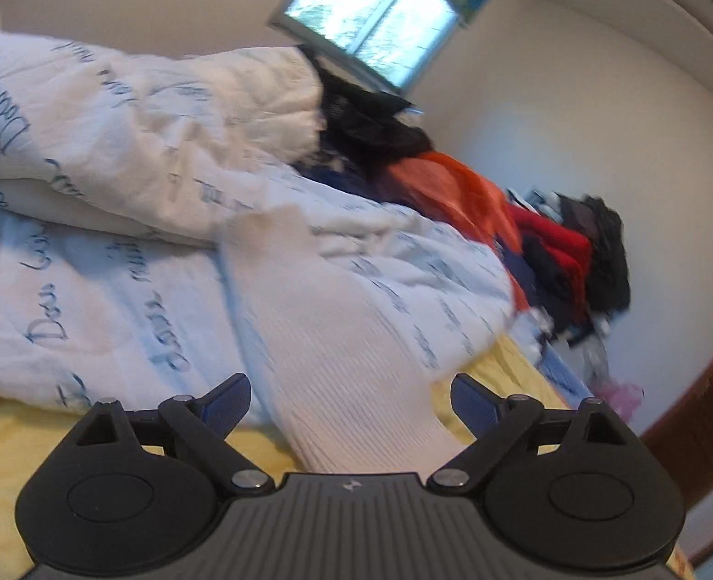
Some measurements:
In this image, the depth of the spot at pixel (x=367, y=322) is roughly 10.7 inches.
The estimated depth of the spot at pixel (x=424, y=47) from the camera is 72.3 inches.
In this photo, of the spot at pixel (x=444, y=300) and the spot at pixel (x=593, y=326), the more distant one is the spot at pixel (x=593, y=326).
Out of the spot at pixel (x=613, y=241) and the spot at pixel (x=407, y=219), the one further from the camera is the spot at pixel (x=613, y=241).
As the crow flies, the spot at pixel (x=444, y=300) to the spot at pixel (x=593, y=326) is 64.7 inches.
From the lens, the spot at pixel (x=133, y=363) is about 5.9 inches away.
